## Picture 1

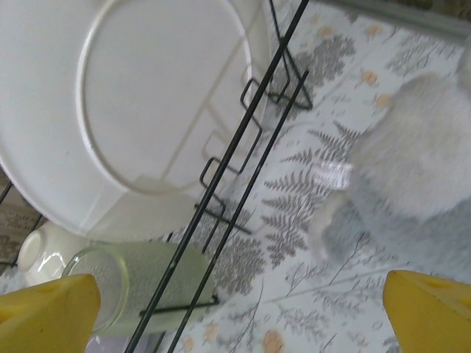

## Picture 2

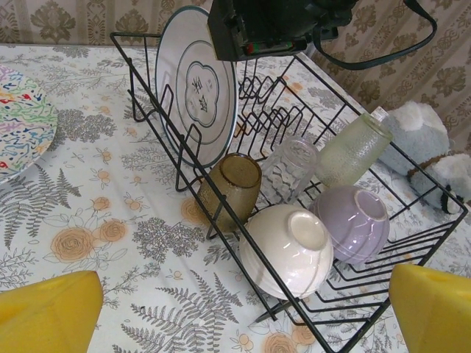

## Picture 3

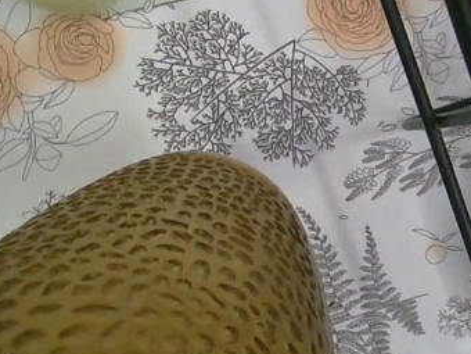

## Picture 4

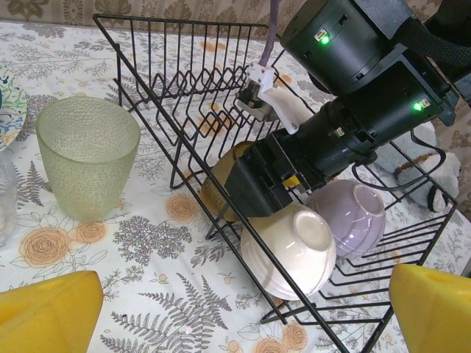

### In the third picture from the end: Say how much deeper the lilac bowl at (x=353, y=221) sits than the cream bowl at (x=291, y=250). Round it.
about 7 cm

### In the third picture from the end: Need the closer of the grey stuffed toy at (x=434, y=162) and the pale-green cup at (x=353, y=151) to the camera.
the pale-green cup

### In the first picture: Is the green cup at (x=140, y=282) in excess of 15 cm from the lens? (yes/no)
yes

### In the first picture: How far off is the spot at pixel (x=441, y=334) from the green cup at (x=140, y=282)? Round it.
about 17 cm

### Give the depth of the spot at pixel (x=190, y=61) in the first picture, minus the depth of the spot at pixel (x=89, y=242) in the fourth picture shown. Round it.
-7 cm

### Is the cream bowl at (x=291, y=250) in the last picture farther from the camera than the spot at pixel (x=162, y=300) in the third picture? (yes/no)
yes

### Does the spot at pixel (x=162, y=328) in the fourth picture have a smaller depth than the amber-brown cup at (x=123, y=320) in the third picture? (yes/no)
no

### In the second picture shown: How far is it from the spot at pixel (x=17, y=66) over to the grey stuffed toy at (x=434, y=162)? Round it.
about 75 cm

